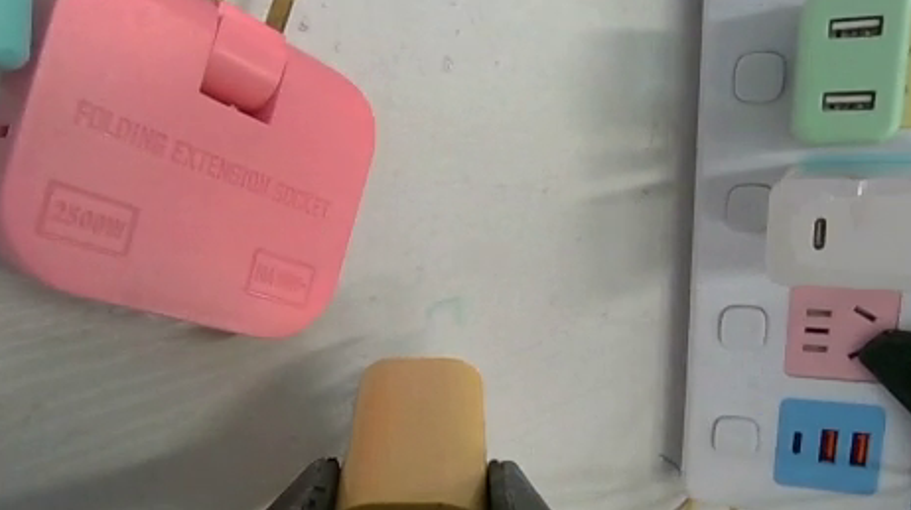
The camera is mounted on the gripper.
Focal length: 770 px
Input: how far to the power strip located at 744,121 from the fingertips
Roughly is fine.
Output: 17 centimetres
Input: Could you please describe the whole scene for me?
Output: A pink folding extension socket lies on a pale surface at the left, and a white power strip with colourful sections runs down the right side. A green USB adapter and a white charger sit on the strip, along with a pink outlet and a blue USB panel. At the bottom, a yellow-orange rounded object sits between dark gripper fingers.
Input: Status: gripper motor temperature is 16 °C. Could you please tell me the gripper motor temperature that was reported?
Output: The reported gripper motor temperature is 16 °C.
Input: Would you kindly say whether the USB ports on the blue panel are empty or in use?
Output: They are empty.
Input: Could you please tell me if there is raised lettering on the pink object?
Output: Yes, there is.
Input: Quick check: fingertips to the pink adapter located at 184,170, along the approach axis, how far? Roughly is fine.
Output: 3 centimetres
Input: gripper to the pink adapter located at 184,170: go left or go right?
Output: Left
